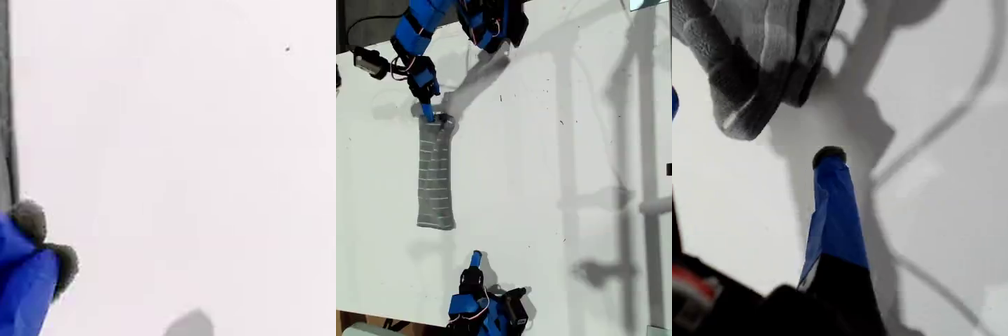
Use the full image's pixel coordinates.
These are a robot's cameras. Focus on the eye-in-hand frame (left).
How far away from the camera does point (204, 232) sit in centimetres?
15.5

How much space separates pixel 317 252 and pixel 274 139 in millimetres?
29

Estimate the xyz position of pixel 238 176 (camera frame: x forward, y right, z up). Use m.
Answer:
(0.151, 0.016, -0.002)

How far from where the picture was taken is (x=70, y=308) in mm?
195

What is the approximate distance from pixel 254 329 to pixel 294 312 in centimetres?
1.1

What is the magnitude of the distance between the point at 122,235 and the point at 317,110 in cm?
7.0

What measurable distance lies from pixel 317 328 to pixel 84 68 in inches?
5.74

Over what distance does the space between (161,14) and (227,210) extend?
0.256ft

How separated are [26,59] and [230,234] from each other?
0.599ft

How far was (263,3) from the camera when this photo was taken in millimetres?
162

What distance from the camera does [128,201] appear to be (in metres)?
0.18

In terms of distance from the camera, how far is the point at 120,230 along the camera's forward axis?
18.5cm

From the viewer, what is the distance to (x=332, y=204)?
12.8 centimetres

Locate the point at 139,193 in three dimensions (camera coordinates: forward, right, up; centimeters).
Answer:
(18.2, -0.8, -0.7)

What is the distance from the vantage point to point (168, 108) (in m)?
0.18

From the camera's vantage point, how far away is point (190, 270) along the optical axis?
15.5cm

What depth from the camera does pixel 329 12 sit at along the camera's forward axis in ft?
0.47

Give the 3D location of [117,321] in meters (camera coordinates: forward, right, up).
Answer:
(0.174, -0.014, -0.042)
